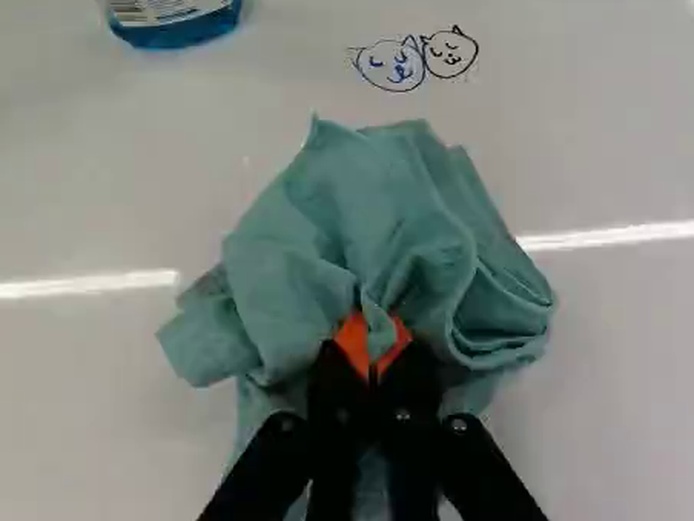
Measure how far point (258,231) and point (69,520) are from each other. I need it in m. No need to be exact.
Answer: 0.17 m
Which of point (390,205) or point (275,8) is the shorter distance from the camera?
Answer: point (390,205)
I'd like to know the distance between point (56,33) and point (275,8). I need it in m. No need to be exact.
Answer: 0.20 m
